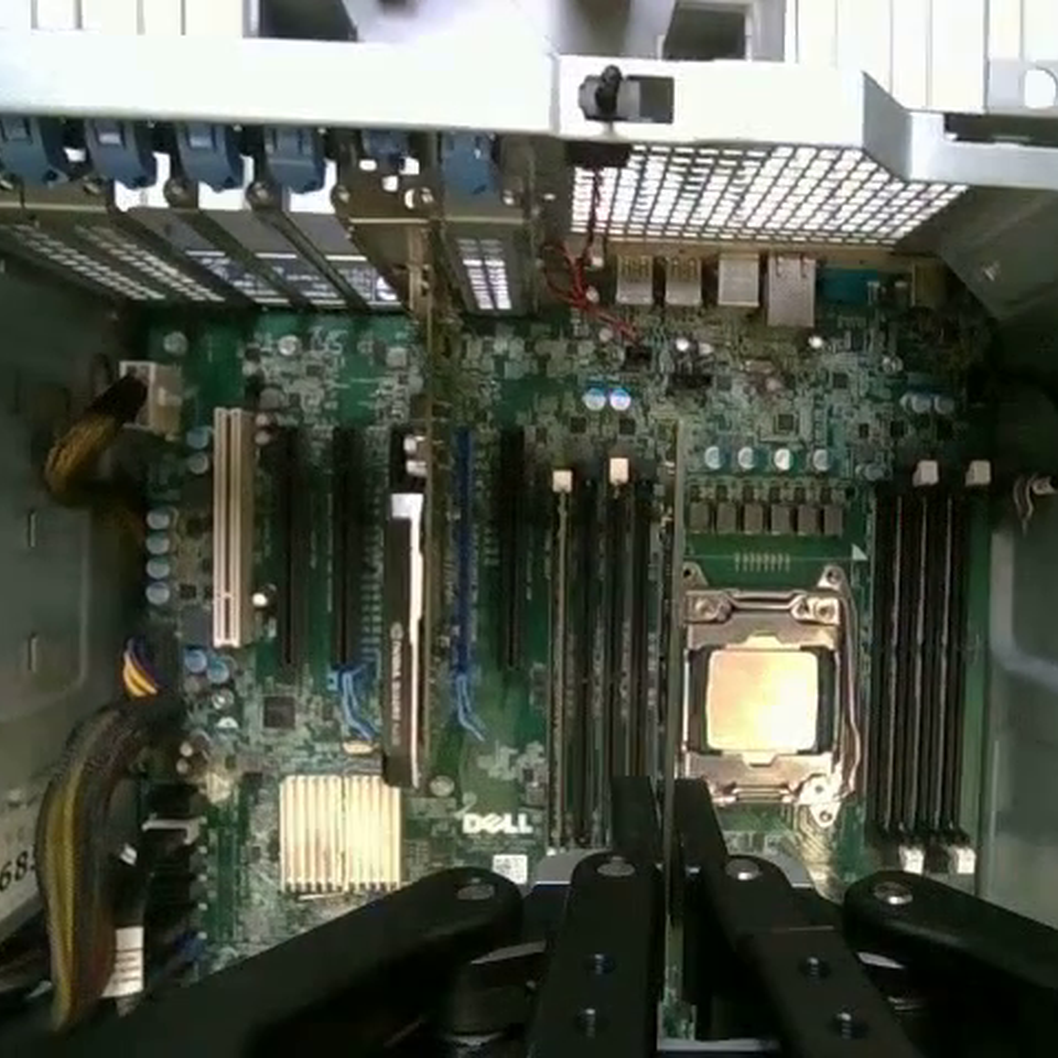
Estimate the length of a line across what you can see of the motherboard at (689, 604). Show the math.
Actual size ≈ 30.8 cm
Opposite edges: (176, 645), (982, 581)
Apparent size = √((982 - 176)² + (645 - 581)²) = 809 px
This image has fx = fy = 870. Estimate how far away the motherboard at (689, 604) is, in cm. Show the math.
Depth = focal length × actual size / apparent size = 870 × 30.8 / 809 = 33.1 cm
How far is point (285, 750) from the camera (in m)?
0.327
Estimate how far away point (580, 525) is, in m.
0.326
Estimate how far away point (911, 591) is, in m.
0.336
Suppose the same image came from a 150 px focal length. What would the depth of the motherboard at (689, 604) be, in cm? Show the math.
Depth = focal length × actual size / apparent size = 150 × 30.8 / 809 = 5.7 cm
